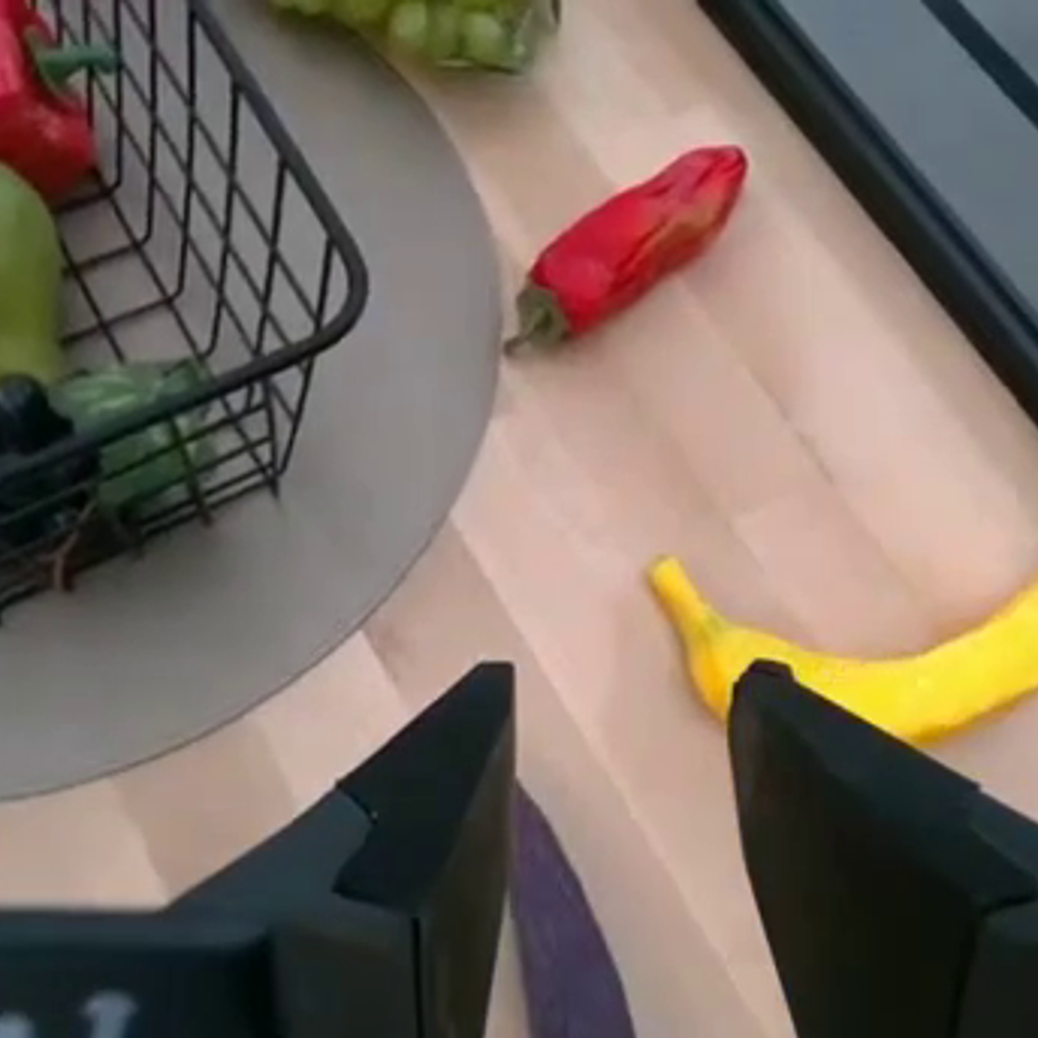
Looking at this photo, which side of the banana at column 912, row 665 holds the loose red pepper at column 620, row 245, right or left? left
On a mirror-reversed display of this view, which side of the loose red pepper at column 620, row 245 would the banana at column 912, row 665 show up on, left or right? left
